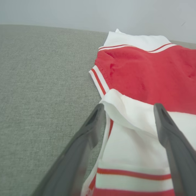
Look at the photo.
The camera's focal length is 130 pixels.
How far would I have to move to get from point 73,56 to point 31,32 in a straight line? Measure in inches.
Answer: About 4.6 inches apart.
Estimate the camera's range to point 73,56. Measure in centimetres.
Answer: Roughly 22.6 centimetres.
